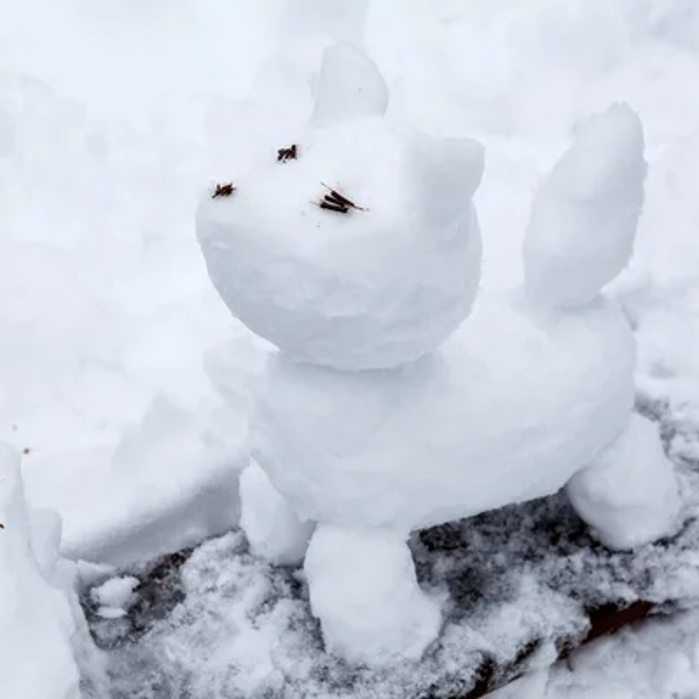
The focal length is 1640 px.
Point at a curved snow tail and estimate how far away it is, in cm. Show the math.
Pixel: (588, 212)
Opposite edges: (551, 306), (628, 107)
Span in pixels = sqrt((628 - 551)^2 + (306 - 107)^2) = 213 px
Actual span: about 13.6 cm
Distance = focal length * actual span / span in pixels = 1640 * 13.6 / 213 = 104.7 cm
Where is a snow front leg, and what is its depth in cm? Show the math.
Pixel: (369, 596)
Opposite edges: (322, 525), (409, 659)
Span in pixels = sqrt((409 - 322)^2 + (659 - 525)^2) = 160 px
Actual span: about 10.4 cm
Distance = focal length * actual span / span in pixels = 1640 * 10.4 / 160 = 106.6 cm
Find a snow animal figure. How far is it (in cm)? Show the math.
Pixel: (413, 355)
Opposite edges: (355, 51), (434, 638)
Span in pixels = sqrt((434 - 355)^2 + (638 - 51)^2) = 592 px
Actual span: about 37.9 cm
Distance = focal length * actual span / span in pixels = 1640 * 37.9 / 592 = 105.0 cm
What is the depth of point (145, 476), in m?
1.305
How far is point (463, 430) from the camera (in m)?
1.056
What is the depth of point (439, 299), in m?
0.969
